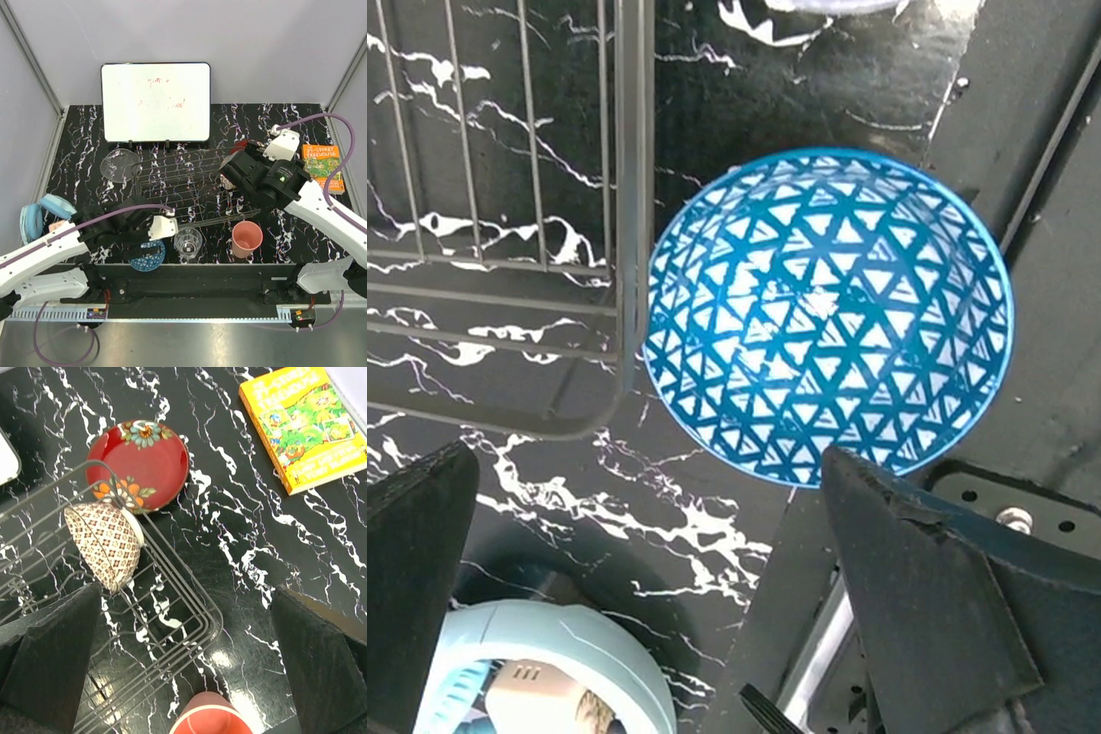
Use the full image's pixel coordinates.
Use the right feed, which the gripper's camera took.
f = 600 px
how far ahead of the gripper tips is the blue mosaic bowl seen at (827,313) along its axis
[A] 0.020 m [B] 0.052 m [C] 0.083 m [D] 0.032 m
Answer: [C] 0.083 m
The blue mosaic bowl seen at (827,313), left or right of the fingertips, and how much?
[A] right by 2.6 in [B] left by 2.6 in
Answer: [A] right by 2.6 in
